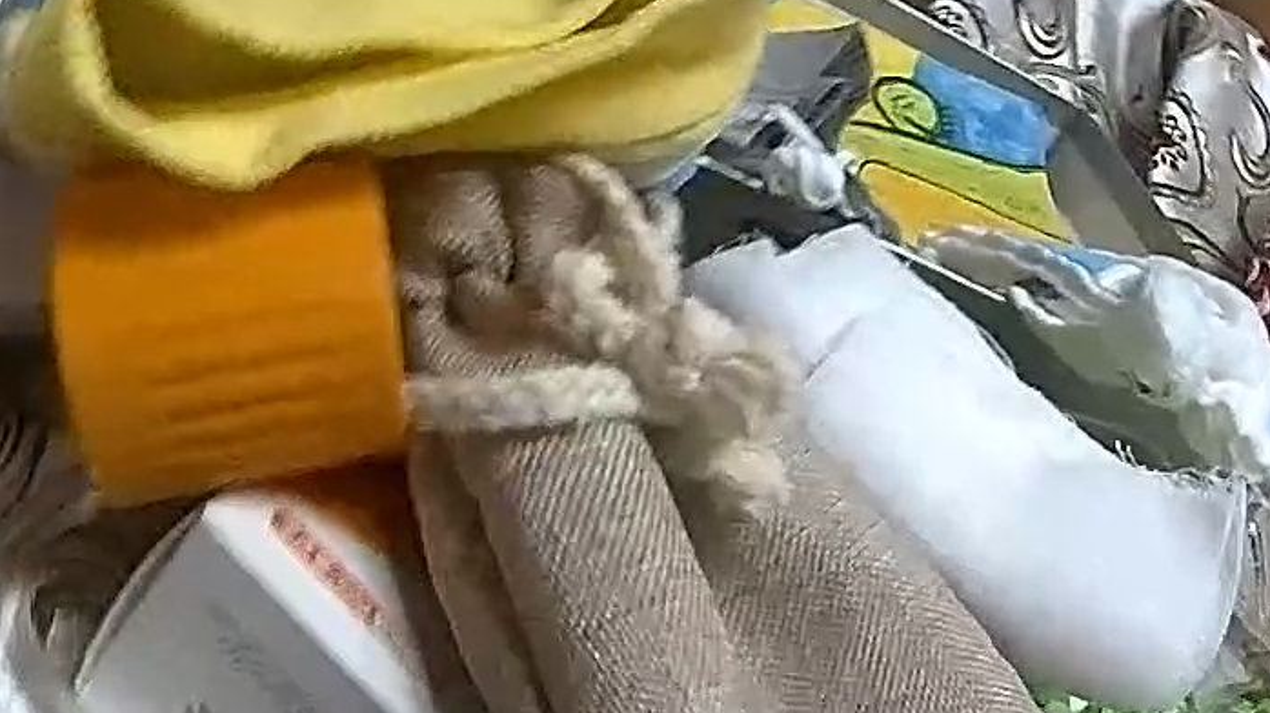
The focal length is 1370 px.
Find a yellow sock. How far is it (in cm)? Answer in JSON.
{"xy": [395, 42], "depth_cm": 15.3}
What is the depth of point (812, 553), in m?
0.198
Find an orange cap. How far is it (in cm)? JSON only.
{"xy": [213, 333], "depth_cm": 15.4}
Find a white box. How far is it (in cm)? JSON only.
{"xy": [288, 644], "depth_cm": 17.1}
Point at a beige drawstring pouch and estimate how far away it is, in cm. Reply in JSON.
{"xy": [672, 644], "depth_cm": 15.7}
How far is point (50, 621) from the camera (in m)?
0.193
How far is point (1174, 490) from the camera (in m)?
0.235
